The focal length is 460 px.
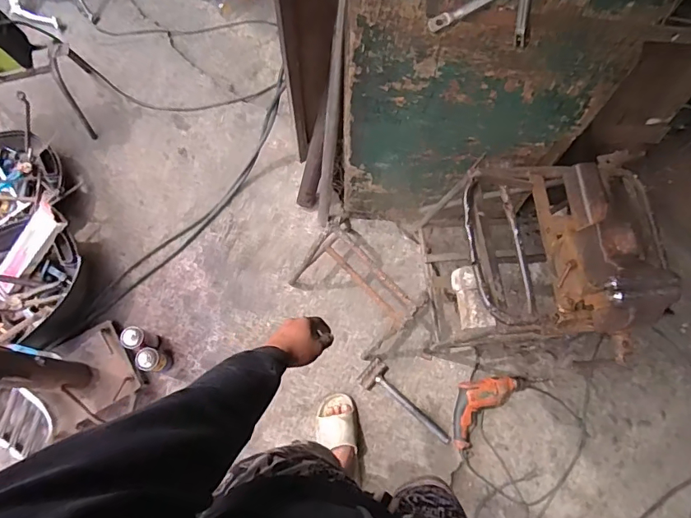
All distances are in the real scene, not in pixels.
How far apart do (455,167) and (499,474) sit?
3.153ft

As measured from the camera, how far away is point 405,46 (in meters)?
0.978

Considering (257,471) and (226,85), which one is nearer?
(257,471)

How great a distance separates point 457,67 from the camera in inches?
40.34

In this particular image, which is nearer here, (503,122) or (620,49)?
(620,49)

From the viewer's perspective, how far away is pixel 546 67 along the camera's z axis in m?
1.009

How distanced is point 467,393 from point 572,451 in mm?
394

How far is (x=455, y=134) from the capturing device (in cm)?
123.8

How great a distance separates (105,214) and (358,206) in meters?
0.885

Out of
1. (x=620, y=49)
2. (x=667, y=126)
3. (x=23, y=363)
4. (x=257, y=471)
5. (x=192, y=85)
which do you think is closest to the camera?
(x=257, y=471)

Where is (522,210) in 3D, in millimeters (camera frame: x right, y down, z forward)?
(631, -171, 1648)

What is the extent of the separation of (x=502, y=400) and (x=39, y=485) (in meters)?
1.450

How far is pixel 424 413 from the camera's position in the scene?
4.825ft

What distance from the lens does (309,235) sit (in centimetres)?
161.4

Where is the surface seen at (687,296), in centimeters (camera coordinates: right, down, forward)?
(119.5, 13.1, 161.8)

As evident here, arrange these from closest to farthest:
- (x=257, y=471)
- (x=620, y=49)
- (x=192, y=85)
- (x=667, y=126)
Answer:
(x=257, y=471), (x=620, y=49), (x=667, y=126), (x=192, y=85)

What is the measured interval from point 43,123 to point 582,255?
173.8 cm

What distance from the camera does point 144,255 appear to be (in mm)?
1574

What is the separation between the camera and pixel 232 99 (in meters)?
1.773

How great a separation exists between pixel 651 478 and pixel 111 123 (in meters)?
2.171

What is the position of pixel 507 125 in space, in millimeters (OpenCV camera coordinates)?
(418, -344, 1191)

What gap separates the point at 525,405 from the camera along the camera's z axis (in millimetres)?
1508

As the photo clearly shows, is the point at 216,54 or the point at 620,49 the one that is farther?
the point at 216,54
